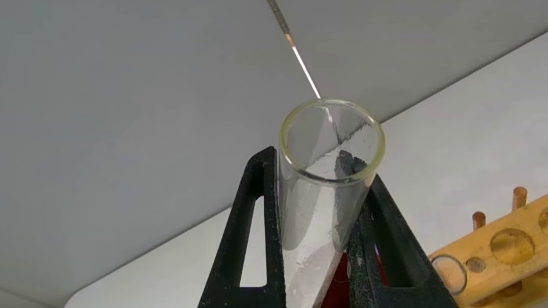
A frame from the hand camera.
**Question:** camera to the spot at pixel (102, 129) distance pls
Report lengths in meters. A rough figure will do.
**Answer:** around 0.34 m

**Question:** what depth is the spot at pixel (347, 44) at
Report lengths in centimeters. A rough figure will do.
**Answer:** around 35 cm

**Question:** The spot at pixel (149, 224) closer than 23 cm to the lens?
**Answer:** no

